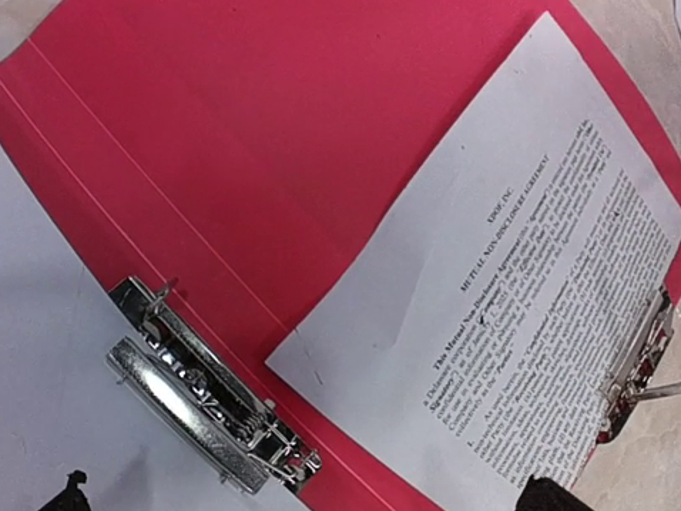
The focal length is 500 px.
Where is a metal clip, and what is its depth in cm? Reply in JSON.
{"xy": [234, 427], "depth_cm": 16.3}
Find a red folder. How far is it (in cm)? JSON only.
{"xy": [221, 111], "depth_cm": 18.2}
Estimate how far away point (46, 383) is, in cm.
14.6
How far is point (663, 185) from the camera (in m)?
0.230
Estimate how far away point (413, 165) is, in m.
0.191
